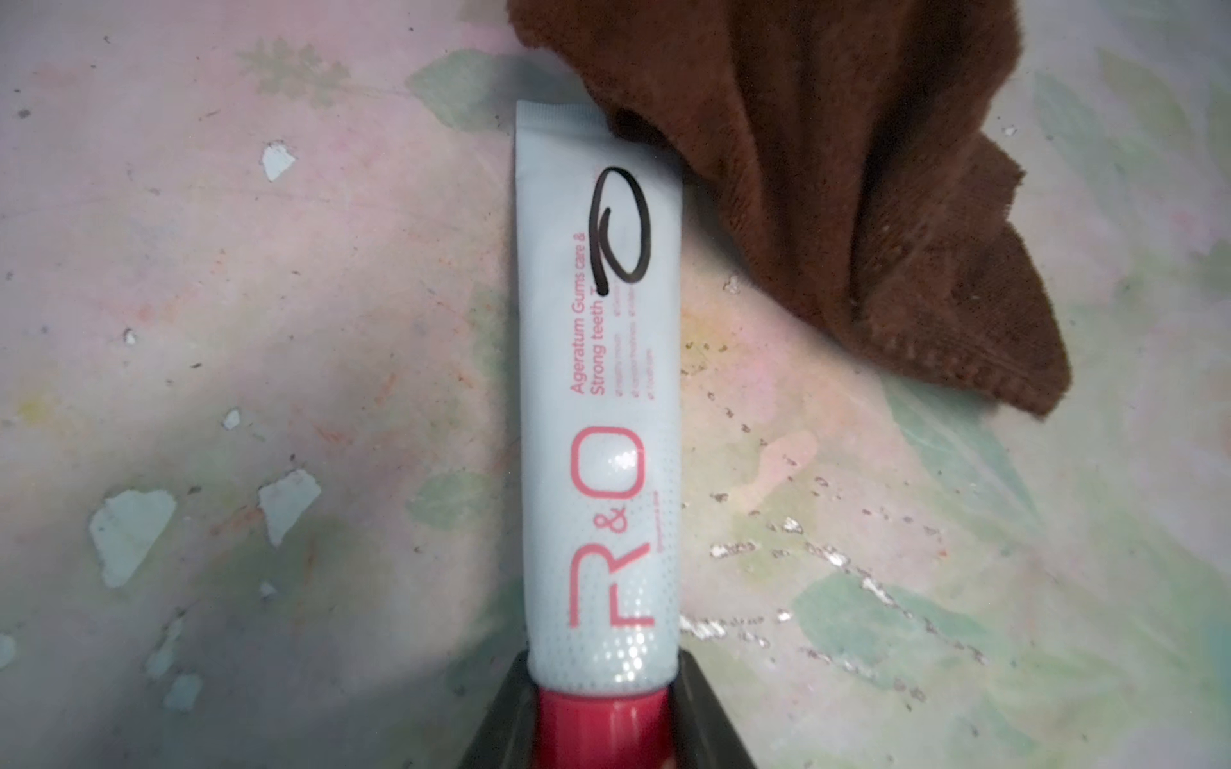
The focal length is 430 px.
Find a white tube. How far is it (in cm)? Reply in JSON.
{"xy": [596, 185], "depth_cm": 11.4}
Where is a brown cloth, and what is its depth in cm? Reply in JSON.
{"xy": [818, 105], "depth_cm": 9.6}
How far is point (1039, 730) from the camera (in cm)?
10.0
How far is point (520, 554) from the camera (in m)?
0.10
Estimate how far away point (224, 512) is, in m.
0.10
